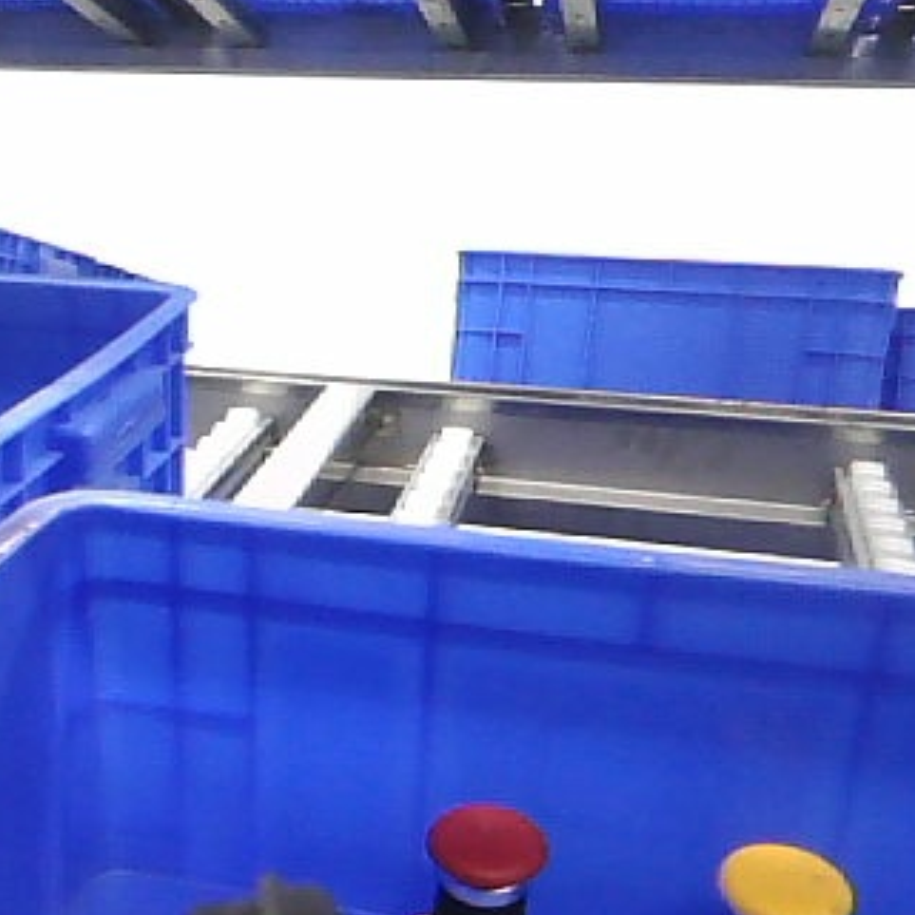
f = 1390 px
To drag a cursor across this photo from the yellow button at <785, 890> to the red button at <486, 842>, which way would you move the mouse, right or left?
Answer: left
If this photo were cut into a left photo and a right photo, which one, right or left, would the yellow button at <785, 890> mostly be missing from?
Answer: left
